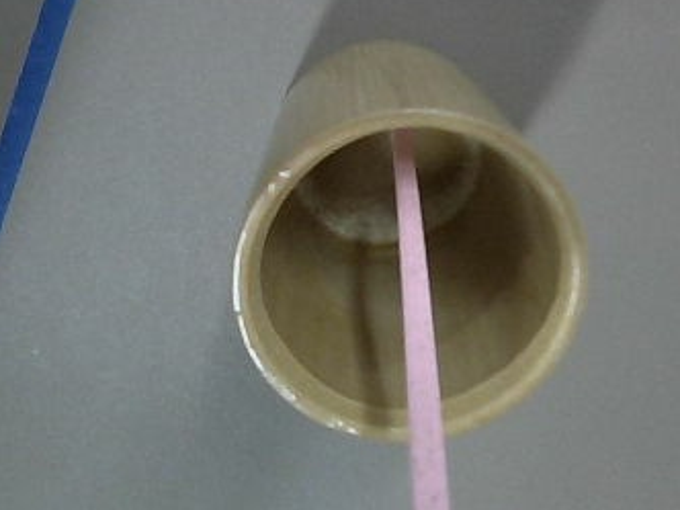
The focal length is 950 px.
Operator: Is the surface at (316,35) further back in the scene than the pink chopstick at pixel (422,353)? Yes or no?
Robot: yes
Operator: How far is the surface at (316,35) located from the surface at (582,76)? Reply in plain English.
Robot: It comes to 9.7 cm.
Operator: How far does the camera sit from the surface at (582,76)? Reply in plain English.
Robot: Maybe 33.4 cm.
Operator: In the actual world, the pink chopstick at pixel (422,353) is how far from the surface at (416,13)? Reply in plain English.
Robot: It's about 16.5 cm.
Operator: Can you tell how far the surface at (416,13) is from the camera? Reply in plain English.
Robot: Roughly 32.5 cm from the viewpoint.
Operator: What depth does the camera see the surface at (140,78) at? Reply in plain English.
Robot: Estimated at 33.4 cm.
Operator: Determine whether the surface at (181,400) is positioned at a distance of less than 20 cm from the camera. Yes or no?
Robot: no
